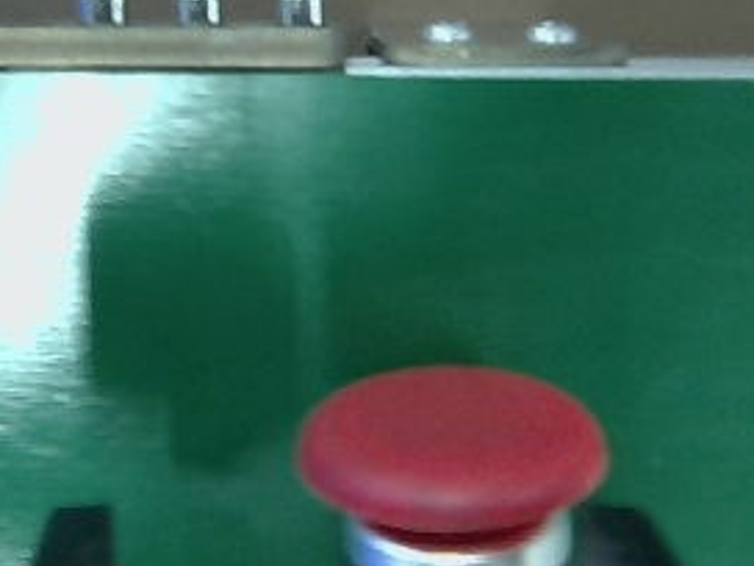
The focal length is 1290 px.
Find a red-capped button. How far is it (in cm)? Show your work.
Position in the image: (428, 450)
Edges: (297, 456), (605, 456)
Size in pixels = 605 - 297 = 308 px
Actual size: about 4.0 cm
Distance from the camera = focal length * actual size / size in pixels = 1290 * 4.0 / 308 = 16.8 cm
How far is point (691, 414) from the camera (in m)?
0.185
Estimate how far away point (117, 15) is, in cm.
18.8
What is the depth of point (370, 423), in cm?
17.5
